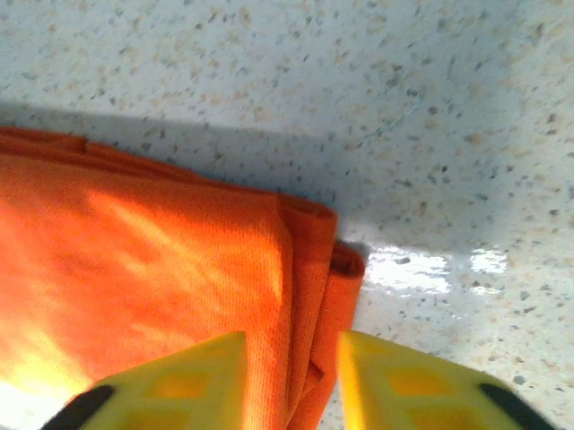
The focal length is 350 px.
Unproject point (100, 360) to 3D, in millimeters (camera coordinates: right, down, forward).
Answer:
(-73, 56, 136)

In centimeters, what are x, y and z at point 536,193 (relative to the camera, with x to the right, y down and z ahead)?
(7.0, -0.7, 9.9)

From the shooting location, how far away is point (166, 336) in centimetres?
12.8

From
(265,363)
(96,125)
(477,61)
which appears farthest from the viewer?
(96,125)

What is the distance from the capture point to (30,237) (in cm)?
12.6

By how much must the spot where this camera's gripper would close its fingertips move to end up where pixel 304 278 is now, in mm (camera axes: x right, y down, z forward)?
(4, -16, 19)

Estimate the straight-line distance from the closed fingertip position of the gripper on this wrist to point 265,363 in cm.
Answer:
2.8

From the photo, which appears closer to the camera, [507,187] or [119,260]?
[507,187]

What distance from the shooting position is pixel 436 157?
0.341 ft

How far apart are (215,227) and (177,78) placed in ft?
0.188

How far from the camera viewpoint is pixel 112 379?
6.6 cm

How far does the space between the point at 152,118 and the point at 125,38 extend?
28mm

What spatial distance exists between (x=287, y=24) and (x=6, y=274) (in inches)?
5.48

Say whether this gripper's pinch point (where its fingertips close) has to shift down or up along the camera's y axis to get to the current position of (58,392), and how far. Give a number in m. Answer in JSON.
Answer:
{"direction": "down", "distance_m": 0.040}

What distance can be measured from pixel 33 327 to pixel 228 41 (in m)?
0.134

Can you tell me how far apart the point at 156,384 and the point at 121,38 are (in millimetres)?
116

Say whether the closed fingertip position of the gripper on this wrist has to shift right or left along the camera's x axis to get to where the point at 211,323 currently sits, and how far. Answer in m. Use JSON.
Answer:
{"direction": "left", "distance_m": 0.028}

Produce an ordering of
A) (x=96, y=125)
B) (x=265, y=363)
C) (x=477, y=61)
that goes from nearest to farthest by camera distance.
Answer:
(x=477, y=61) < (x=265, y=363) < (x=96, y=125)

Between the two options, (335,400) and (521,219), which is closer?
(521,219)

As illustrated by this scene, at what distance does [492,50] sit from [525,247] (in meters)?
0.057

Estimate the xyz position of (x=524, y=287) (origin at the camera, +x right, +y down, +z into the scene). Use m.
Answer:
(0.074, 0.021, 0.109)

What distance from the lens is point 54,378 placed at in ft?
0.478

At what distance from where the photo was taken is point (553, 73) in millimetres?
88

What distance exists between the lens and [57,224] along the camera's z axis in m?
0.121

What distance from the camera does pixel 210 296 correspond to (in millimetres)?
116

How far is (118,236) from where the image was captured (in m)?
0.117
